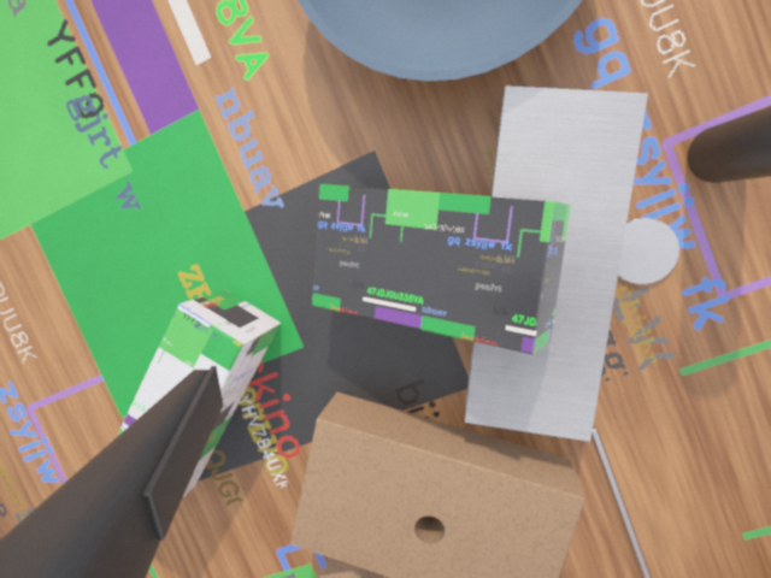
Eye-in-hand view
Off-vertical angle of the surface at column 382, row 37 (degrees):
46
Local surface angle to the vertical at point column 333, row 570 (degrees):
0
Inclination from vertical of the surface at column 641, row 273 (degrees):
90
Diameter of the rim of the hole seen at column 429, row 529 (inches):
0.4
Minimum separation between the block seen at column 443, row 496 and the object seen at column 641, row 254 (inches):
2.9
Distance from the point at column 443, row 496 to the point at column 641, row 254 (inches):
4.4
